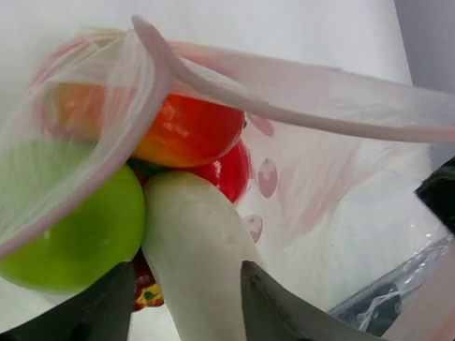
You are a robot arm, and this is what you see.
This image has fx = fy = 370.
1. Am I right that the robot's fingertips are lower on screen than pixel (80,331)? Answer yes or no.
No.
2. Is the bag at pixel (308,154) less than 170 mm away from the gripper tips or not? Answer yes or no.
No.
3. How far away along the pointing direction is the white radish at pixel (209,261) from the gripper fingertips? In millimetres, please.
16 mm.
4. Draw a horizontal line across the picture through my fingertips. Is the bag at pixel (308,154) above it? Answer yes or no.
Yes.
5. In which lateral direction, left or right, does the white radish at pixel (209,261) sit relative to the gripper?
Right.
